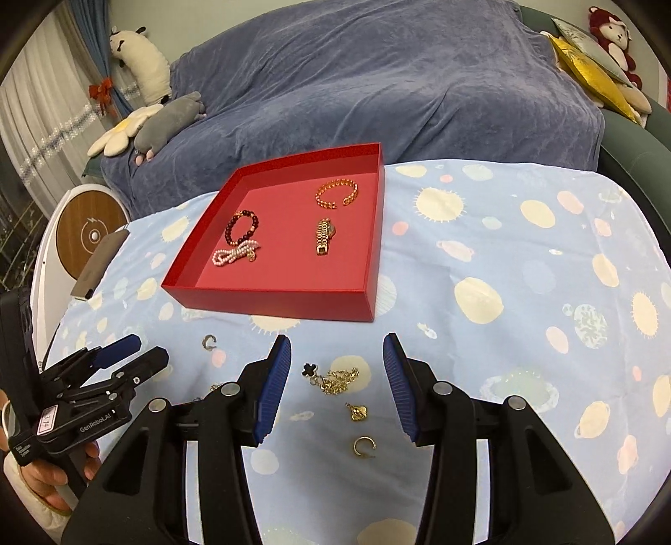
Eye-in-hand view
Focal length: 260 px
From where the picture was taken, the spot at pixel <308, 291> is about 196 mm away.
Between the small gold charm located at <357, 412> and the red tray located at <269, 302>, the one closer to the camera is the small gold charm.
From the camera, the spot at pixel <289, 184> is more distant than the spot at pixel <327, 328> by 165 mm.
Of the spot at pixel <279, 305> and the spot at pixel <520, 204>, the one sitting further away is the spot at pixel <520, 204>.
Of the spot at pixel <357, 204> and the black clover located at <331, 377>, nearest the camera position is the black clover located at <331, 377>.
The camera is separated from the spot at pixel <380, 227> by 270 mm.
